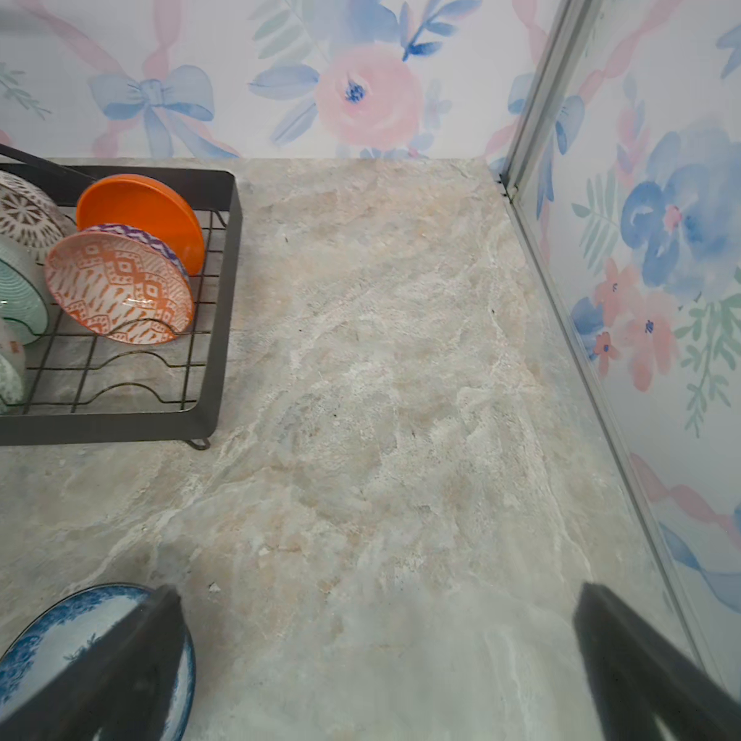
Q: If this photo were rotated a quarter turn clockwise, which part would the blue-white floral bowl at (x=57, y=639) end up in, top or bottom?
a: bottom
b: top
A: b: top
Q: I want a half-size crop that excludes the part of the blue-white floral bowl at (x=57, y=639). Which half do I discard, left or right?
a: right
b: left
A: b: left
